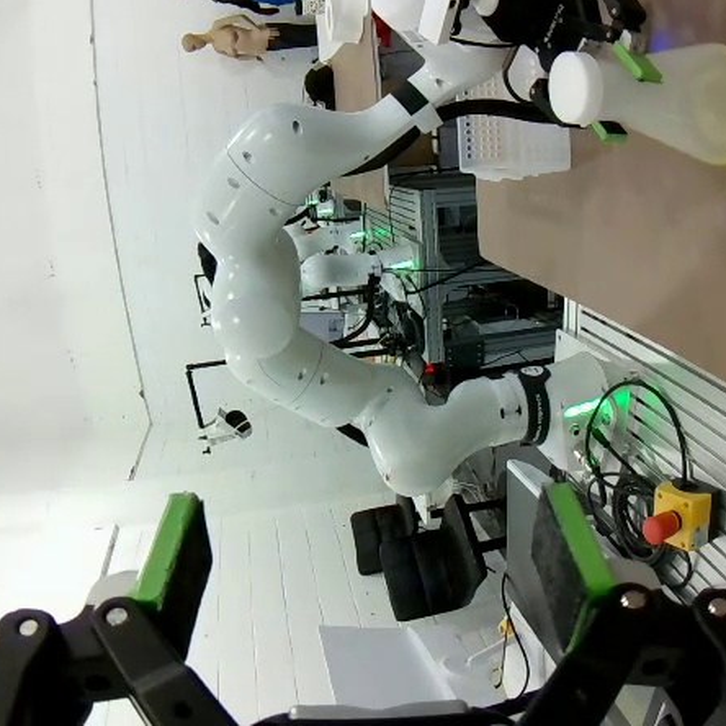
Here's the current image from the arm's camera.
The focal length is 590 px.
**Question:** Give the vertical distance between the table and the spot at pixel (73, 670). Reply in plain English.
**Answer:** Relative to the table, the height of the spot at pixel (73, 670) is 43.8 cm.

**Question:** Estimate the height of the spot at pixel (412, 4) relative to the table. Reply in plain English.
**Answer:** Relative to the table, the height of the spot at pixel (412, 4) is 24.4 cm.

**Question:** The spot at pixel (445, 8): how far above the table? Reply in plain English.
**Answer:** Relative to the table, the height of the spot at pixel (445, 8) is 23.4 cm.

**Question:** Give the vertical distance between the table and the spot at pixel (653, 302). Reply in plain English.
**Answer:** Measured up from the table, the spot at pixel (653, 302) is at 0.0 cm.

